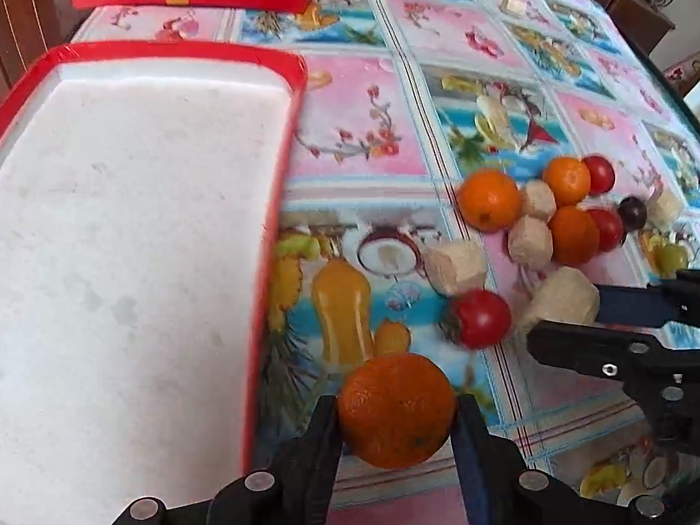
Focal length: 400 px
> is the red tomato at (477,318) thinner than 7cm across
Yes or no?
Yes.
> For a two-finger grasp, how wide is the orange at (395,405)? Measure in centimetres. Digits only.
3.3
> Any idea how far the orange at (395,405) is from the red-rimmed white tray at (85,303)? Measure in centimetres. Digits only.
15.1
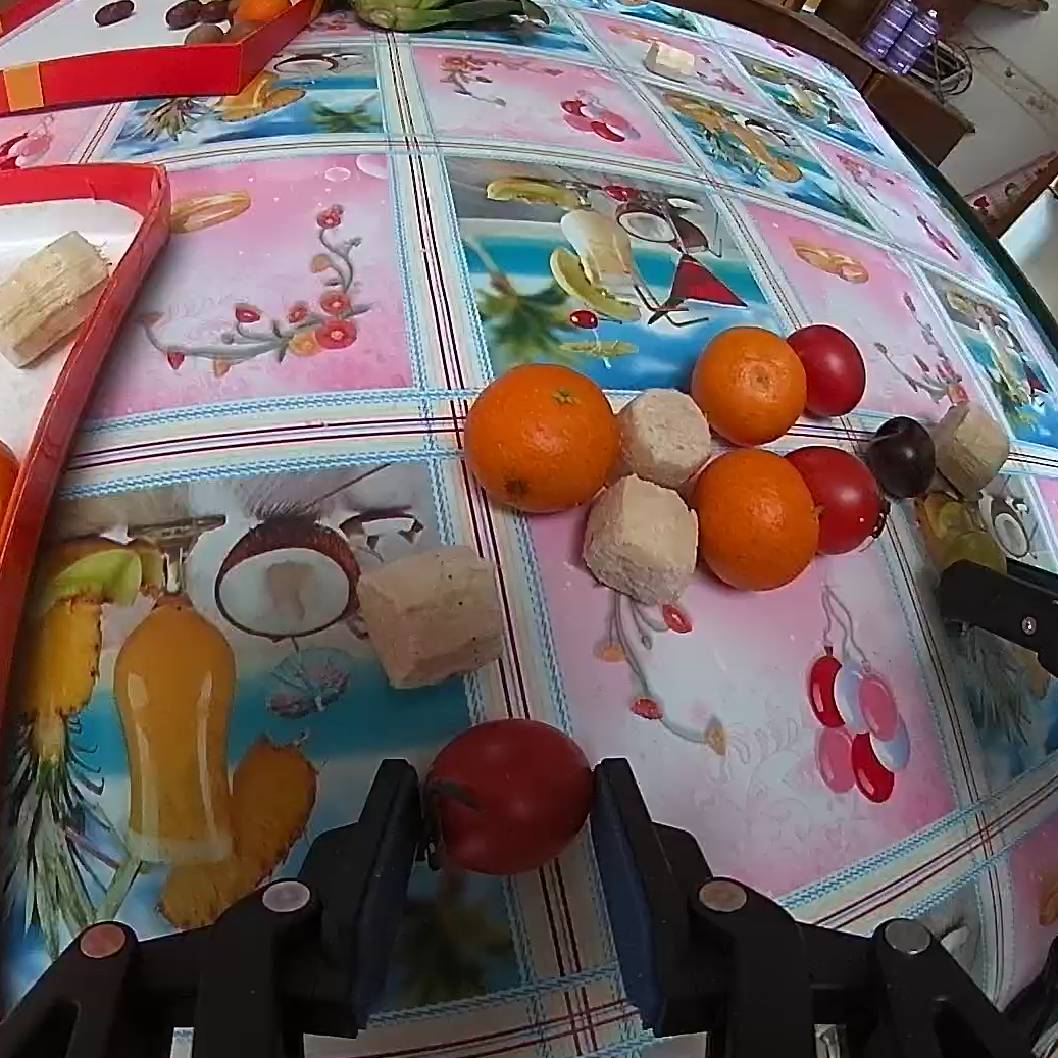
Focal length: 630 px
> Any idea how far the orange at (542,431) is from the red tomato at (508,790)? Measure in centimetres. Digits only.
7.5
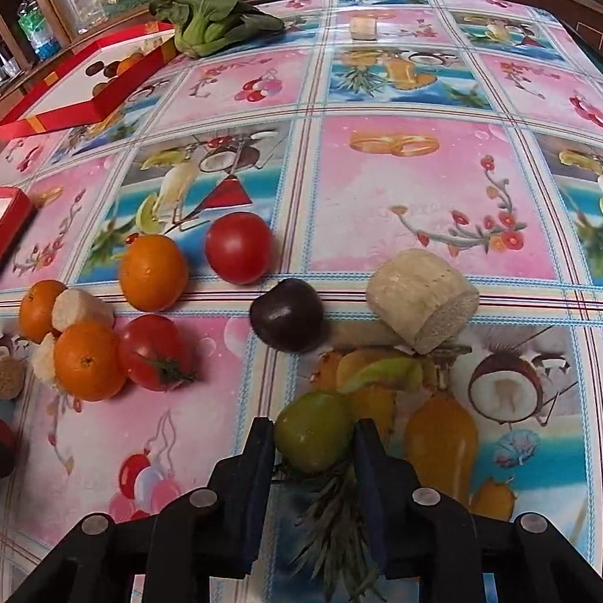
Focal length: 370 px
> Any idea how far the fruit-print cloth at (467,134) is from the green round fruit at (316,425)? Measure in centimetres. Digits only.
20.3
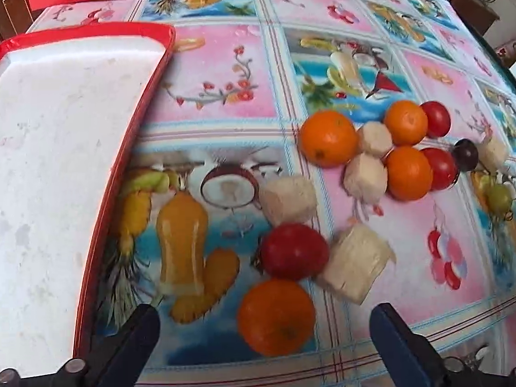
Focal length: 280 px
> Any idea how far the orange at (329,142) is from the red-rimmed white tray at (79,99)? Measure in centimetres. Digits only.
18.2
